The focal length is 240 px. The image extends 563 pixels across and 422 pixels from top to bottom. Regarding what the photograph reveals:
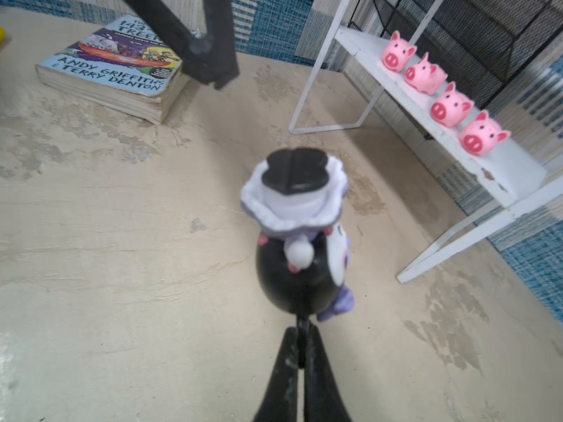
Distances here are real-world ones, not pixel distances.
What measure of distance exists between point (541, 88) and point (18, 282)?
0.738 meters

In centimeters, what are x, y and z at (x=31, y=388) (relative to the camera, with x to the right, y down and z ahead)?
(-15.6, 10.4, 16.4)

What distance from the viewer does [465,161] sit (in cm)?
21.9

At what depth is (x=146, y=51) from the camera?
1.170ft

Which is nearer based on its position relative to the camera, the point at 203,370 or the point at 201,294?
the point at 203,370

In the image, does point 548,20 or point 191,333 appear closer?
point 191,333

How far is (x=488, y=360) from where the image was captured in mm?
295

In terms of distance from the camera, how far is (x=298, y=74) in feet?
1.876

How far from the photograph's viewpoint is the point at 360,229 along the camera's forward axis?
13.61 inches

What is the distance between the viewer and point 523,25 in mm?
373

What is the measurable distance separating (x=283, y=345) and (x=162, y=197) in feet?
0.759

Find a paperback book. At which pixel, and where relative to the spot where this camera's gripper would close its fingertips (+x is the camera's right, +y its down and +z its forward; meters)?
[112,73], offset (-0.212, -0.207, 0.212)

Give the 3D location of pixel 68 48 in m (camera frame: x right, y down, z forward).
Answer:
(-0.260, -0.187, 0.312)

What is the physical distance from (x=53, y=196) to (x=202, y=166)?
0.448 ft

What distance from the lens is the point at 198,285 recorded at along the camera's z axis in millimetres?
230

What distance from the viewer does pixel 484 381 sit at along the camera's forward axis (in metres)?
0.275

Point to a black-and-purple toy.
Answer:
[299,237]

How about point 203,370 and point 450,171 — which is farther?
point 450,171

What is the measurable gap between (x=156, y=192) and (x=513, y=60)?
1.999ft
